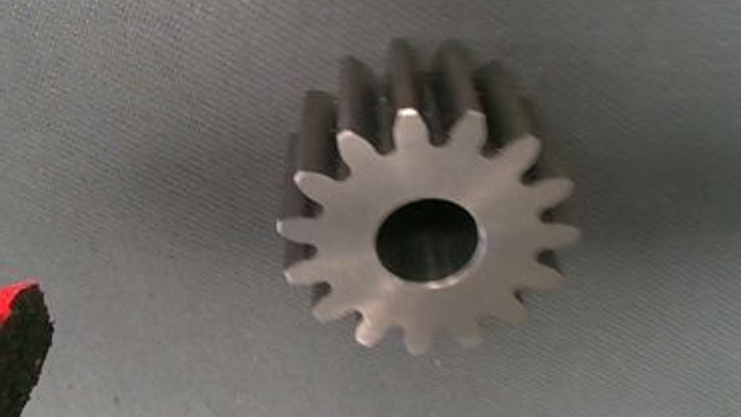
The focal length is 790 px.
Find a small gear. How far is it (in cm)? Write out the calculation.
Pixel: (419, 227)
Endpoints: (402, 43), (442, 329)
Span in pixels = √((442 − 402)² + (329 − 43)²) = 289 px
Physical span ≈ 4.5 cm
Distance from the camera = focal length × physical span / span in pixels = 790 × 4.5 / 289 = 12.3 cm
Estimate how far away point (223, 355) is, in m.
0.159
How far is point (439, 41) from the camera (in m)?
0.126
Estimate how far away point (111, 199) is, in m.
0.139
